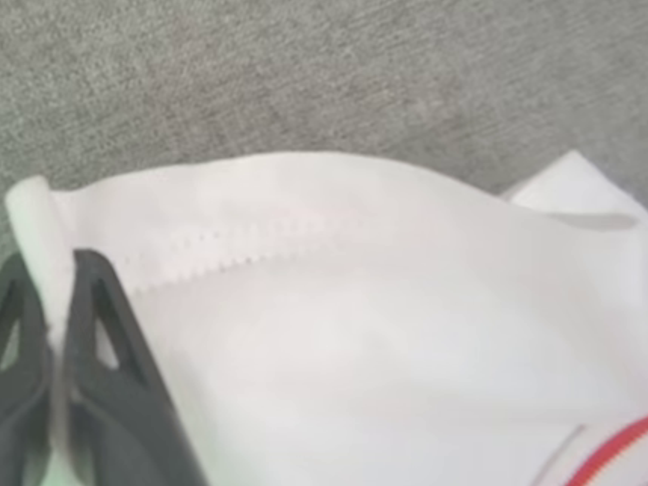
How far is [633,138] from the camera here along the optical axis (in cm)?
19.1

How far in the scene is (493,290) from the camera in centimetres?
14.7

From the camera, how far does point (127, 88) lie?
14.2cm

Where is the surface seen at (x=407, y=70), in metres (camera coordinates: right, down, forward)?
(0.017, -0.037, 0.168)

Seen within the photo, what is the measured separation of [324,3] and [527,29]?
0.05m

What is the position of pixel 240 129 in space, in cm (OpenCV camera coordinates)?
(-1.6, -2.3, 15.3)

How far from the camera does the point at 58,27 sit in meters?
0.14

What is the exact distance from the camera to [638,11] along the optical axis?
0.628 ft

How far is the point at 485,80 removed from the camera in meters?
0.17

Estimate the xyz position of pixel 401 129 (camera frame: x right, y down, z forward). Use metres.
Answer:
(0.015, -0.024, 0.167)

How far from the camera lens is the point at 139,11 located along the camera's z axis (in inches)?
5.61

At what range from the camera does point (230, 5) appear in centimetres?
15.0

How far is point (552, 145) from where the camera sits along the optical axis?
18.3 cm
